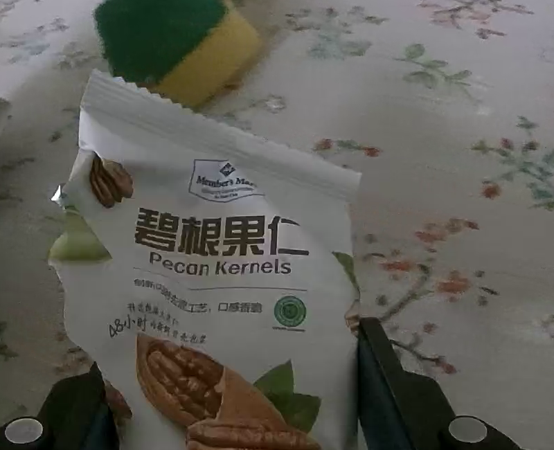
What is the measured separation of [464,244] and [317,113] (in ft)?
0.269

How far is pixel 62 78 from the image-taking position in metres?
0.264

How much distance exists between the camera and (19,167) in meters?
0.232

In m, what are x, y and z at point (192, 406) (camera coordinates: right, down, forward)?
(-0.013, 0.029, 0.079)

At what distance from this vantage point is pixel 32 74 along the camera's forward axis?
27.4 centimetres

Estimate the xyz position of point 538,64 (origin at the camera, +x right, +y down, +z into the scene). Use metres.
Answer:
(0.116, -0.068, 0.198)

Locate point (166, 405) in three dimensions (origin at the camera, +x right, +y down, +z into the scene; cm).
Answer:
(-1.8, 2.9, 7.9)

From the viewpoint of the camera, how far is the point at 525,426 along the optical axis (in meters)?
0.130

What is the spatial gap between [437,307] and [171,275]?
98 mm

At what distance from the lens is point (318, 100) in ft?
0.697

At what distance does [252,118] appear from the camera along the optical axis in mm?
213

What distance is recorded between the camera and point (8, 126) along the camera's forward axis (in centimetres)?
25.1

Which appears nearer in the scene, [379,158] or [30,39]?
[379,158]

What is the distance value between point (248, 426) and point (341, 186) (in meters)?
0.050

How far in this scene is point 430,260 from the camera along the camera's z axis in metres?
0.165

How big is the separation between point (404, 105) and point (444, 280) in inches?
3.07

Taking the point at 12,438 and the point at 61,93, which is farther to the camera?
the point at 61,93

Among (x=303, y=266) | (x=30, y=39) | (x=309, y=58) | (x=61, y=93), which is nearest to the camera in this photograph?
(x=303, y=266)

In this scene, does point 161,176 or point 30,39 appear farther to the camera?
point 30,39

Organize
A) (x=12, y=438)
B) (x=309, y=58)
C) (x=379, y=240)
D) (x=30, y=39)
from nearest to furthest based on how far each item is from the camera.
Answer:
(x=12, y=438) < (x=379, y=240) < (x=309, y=58) < (x=30, y=39)

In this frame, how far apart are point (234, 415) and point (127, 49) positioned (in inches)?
7.34

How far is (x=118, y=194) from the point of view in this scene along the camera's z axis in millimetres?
93

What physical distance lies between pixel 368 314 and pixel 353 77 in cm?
10.7
